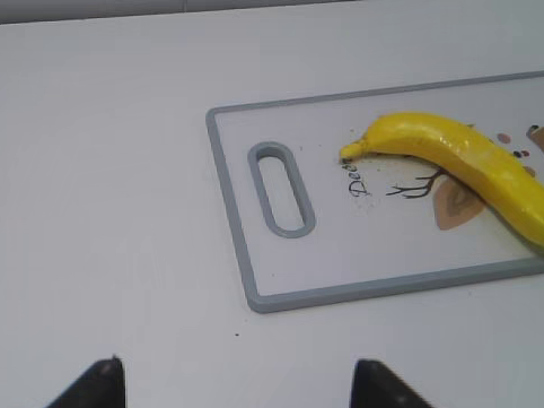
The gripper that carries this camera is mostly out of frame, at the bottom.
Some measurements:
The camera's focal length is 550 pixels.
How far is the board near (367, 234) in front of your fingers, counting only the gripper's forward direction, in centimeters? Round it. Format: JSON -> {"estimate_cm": 31}
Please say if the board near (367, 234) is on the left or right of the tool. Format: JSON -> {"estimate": "right"}
